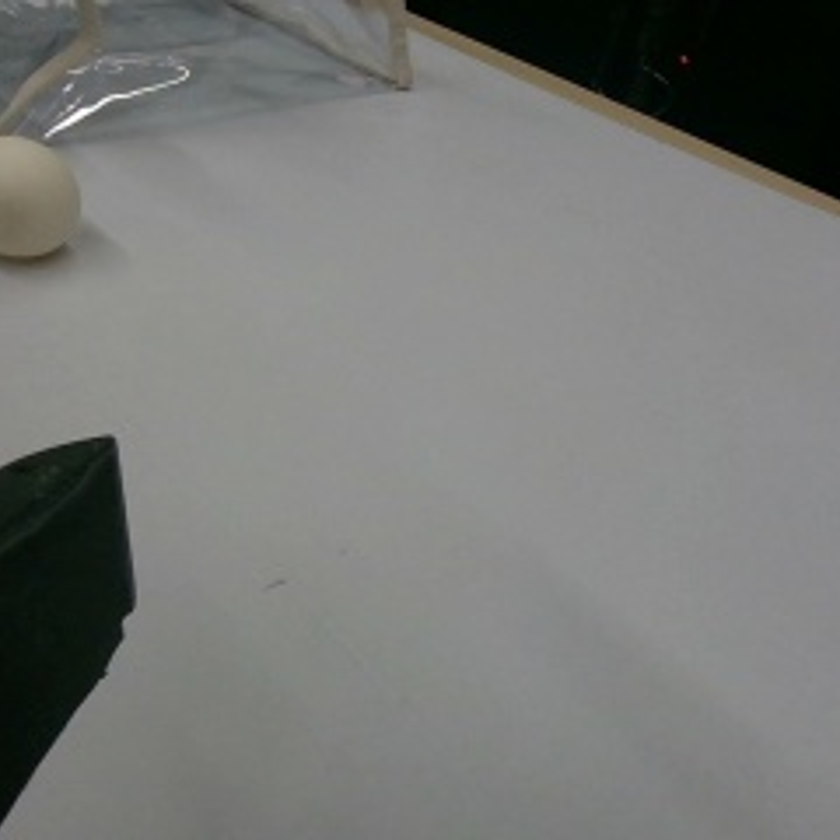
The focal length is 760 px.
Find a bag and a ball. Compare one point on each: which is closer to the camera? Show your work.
Bag: pixel (145, 54), depth ~ 43.9 cm
Ball: pixel (15, 197), depth ~ 24.4 cm
Compare the depths: 24.4 < 43.9
Closer to the camera: ball
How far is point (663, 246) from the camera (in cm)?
35.1
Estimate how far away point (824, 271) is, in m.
0.355
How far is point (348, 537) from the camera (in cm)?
19.6
